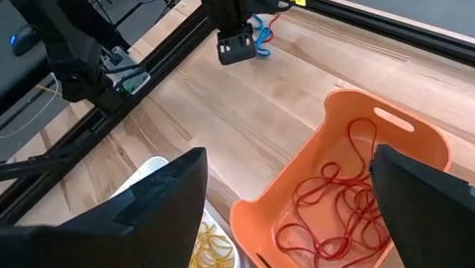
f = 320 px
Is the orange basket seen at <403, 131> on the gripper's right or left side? right
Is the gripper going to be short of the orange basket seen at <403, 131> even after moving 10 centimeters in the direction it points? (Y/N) Y
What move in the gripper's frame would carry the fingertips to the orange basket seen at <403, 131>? right 13.9 centimeters / down 9.0 centimeters / forward 21.4 centimeters
